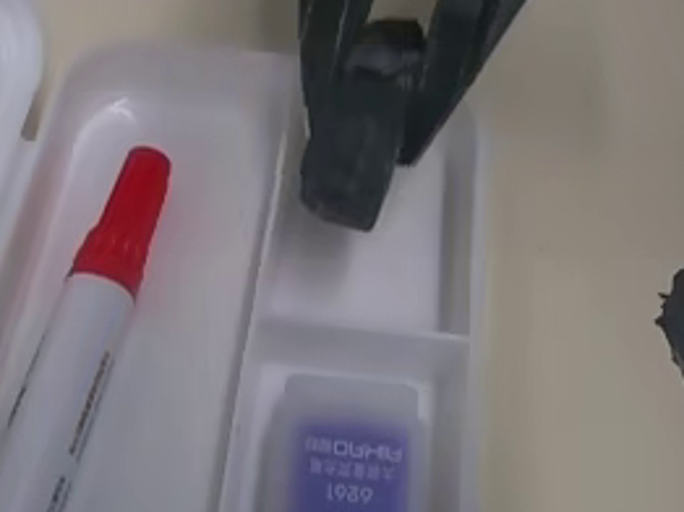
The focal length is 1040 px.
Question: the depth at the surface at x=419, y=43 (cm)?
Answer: About 18.0 centimeters.

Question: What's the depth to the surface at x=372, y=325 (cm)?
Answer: About 18.9 centimeters.

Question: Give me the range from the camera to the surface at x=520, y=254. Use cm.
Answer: About 20.6 centimeters.

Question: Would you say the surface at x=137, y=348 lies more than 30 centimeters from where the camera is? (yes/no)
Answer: No.

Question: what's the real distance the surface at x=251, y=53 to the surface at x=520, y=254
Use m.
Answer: About 0.070 meters.

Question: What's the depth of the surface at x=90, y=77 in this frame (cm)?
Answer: About 21.6 centimeters.

